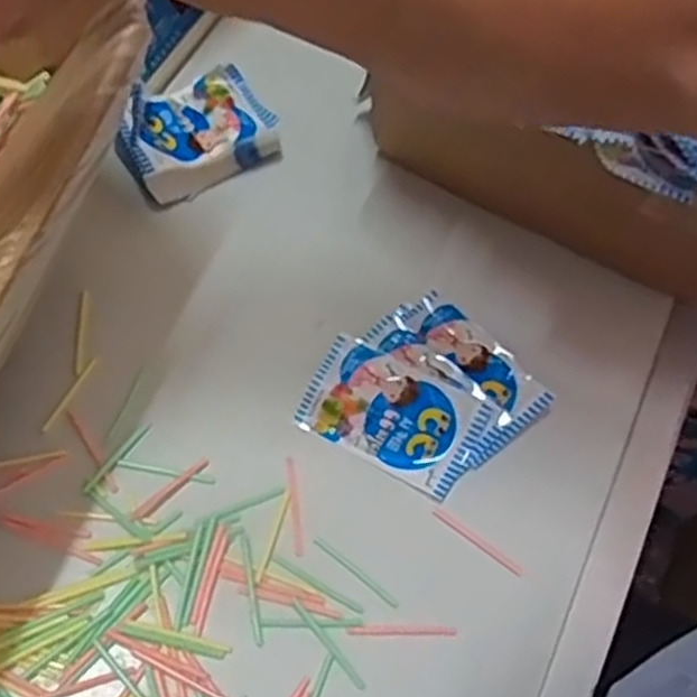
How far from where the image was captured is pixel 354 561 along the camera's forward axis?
0.482 metres

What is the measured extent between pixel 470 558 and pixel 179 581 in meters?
0.170

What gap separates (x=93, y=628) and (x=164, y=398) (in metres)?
0.155

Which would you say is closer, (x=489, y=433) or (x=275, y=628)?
(x=275, y=628)

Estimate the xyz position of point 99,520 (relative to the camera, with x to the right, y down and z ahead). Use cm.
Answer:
(-14.7, 10.2, 46.9)

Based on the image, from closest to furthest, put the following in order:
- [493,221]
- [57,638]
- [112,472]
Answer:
1. [57,638]
2. [112,472]
3. [493,221]

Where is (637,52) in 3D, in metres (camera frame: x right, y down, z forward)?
(0.087, -0.090, 0.295)

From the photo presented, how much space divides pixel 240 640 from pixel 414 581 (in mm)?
107

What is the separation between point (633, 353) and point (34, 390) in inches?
15.44

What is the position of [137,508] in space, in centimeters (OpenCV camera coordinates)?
(-12.3, 9.3, 46.8)

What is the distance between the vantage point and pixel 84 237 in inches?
21.90

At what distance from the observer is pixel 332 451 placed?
51.5 centimetres

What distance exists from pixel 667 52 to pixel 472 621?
30.3cm

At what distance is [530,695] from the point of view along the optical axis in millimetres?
449

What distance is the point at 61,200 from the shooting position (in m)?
0.364

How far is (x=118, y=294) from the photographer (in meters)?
0.555

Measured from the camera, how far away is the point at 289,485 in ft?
1.644

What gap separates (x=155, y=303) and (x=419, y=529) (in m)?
0.231

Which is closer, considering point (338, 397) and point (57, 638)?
point (57, 638)

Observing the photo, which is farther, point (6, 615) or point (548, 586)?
point (548, 586)

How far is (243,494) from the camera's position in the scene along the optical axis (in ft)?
1.622

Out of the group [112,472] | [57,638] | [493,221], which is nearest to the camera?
[57,638]

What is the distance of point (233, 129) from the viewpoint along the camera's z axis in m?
0.605
